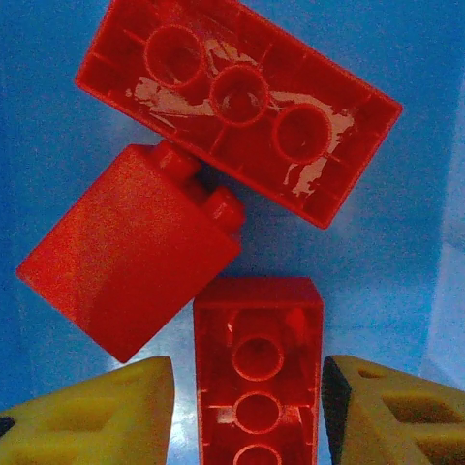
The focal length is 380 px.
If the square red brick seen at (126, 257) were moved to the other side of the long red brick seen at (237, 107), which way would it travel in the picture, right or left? right
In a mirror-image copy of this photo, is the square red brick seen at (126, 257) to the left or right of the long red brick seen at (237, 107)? right
